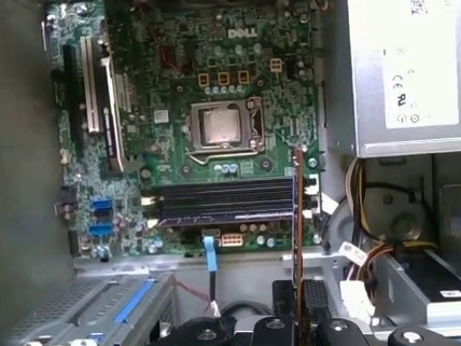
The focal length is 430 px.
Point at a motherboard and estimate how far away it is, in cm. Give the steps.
Position in the image: (187, 107)
Endpoints: (58, 121), (318, 107)
Size in pixels = √((318 − 58)² + (121 − 107)²) = 260 px
True size ≈ 24.6 cm
Depth = focal length × true size / size in pixels = 430 × 24.6 / 260 = 40.7 cm
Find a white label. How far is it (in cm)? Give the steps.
Position in the image: (419, 53)
Endpoints: (382, 63), (455, 61)
Size in pixels = √((455 − 382)² + (63 − 61)²) = 73 px
True size ≈ 4.3 cm
Depth = focal length × true size / size in pixels = 430 × 4.3 / 73 = 25.3 cm
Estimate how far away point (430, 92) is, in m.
0.25
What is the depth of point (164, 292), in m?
0.39
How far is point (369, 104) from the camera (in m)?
0.25
